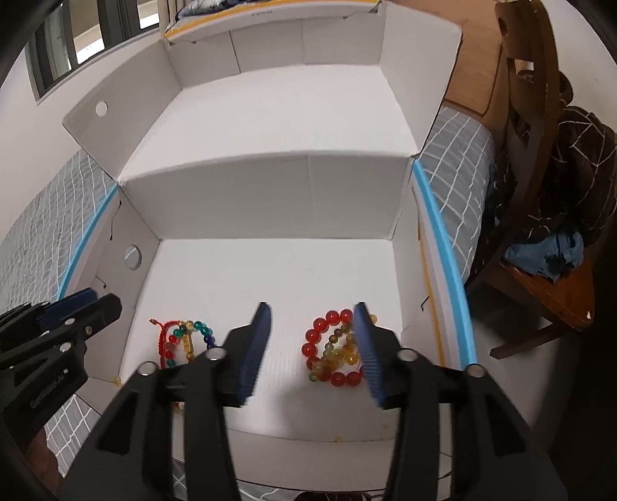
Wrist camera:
I'd like to know which is nearer the camera: the surface at <383, 380> or the surface at <210, 125>.
Answer: the surface at <383, 380>
Would you say the surface at <139, 363> lies more than 10 cm from where the camera is?
Answer: yes
Can you tell how far the surface at <194, 376> is from the camera? (in cm)
Answer: roughly 6.2 cm
Which of the surface at <220, 227> and the surface at <200, 377> is at the greater distance from the camera?
Answer: the surface at <220, 227>
Distance from the surface at <143, 352> to the surface at <220, 227>? (in cm)
Answer: roughly 18.5 cm
How far does the surface at <143, 352> lie from the point of view of this shot? (in cm)
Answer: roughly 20.8 cm
